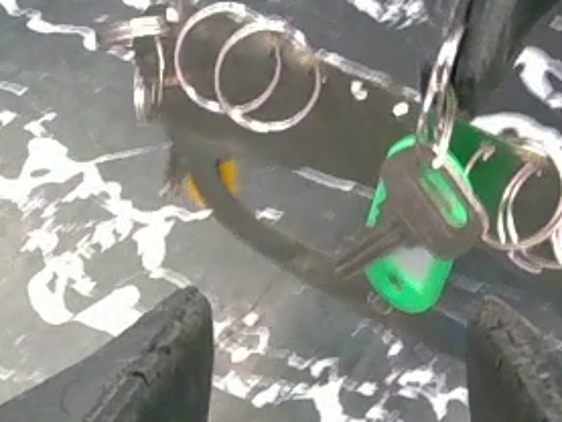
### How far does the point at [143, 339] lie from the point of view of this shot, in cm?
12.0 cm.

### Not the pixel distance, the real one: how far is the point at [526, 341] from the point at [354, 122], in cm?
8.0 cm.

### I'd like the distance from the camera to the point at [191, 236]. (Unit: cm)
32.1 cm.

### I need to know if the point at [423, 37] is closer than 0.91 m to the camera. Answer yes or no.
Yes.

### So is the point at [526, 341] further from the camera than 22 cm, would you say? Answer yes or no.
No.

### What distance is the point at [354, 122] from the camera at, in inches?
7.2 in.

